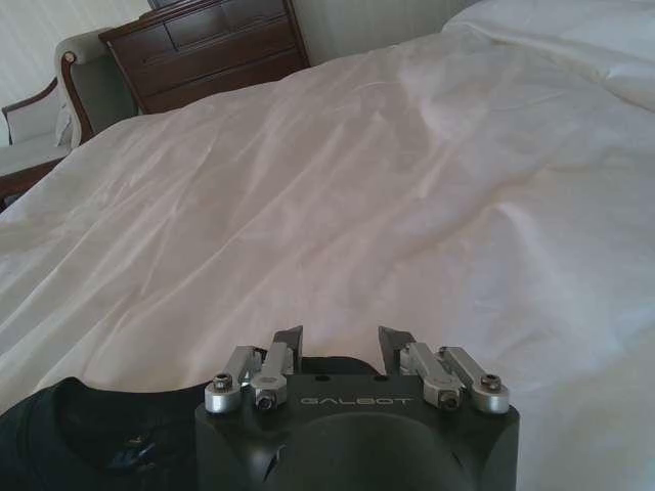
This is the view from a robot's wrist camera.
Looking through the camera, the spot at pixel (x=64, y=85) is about 223.0 centimetres away.
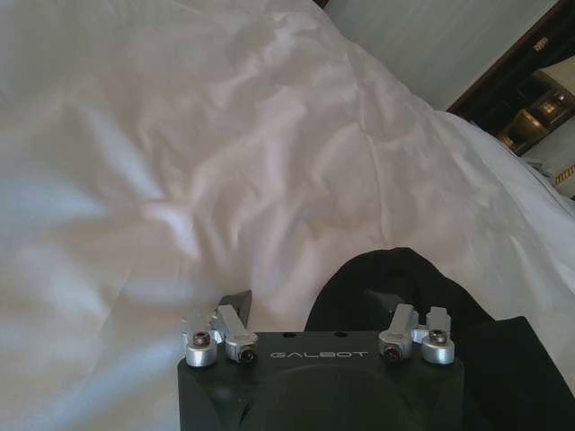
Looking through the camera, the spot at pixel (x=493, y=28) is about 294.1 centimetres away.
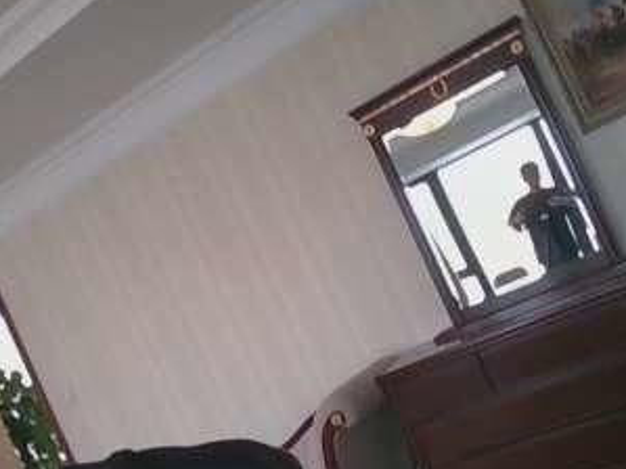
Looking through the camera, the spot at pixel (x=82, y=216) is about 413.9 centimetres away.
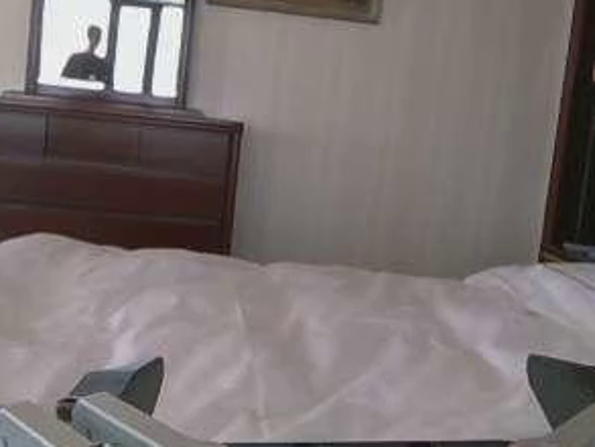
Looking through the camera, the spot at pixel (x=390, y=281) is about 167.2 centimetres away.
